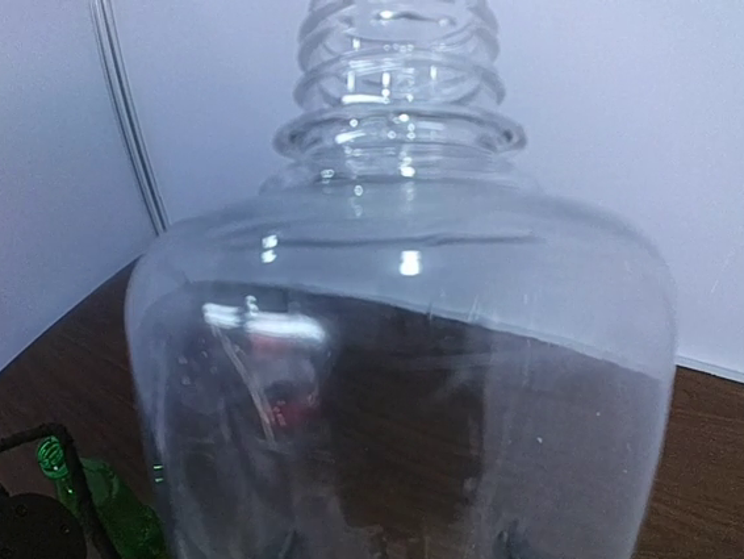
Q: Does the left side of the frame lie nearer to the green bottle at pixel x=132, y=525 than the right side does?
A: Yes
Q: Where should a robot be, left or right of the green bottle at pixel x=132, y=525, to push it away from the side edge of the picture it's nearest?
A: Left
